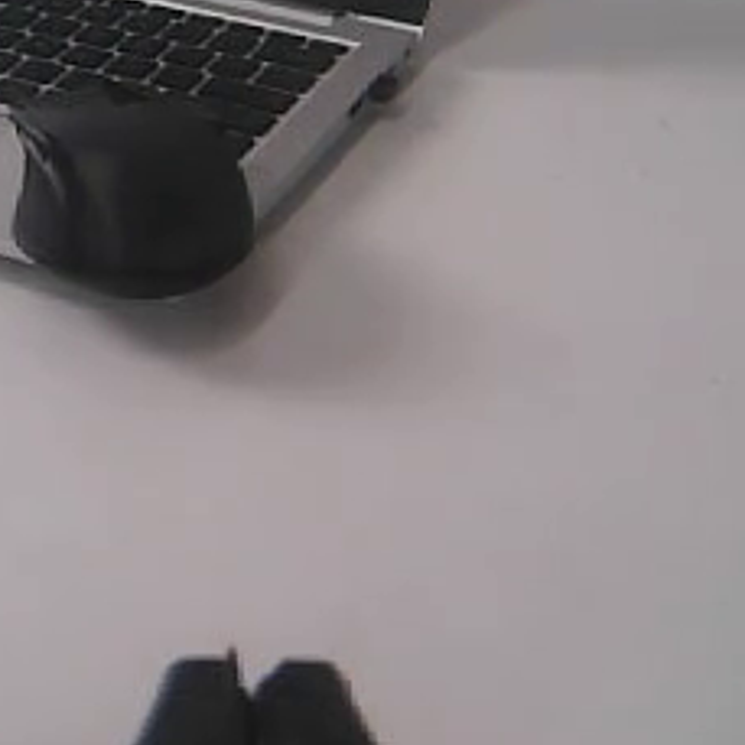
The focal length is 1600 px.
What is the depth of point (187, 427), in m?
0.419
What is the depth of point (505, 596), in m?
0.371
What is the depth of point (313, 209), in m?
0.521
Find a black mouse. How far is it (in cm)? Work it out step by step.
Location: (131, 209)
Edges: (21, 193), (248, 193)
Size in the image = 248 − 21 = 227 px
Actual size ≈ 6.5 cm
Distance from the camera = focal length × actual size ÷ size in the image = 1600 × 6.5 ÷ 227 = 45.8 cm
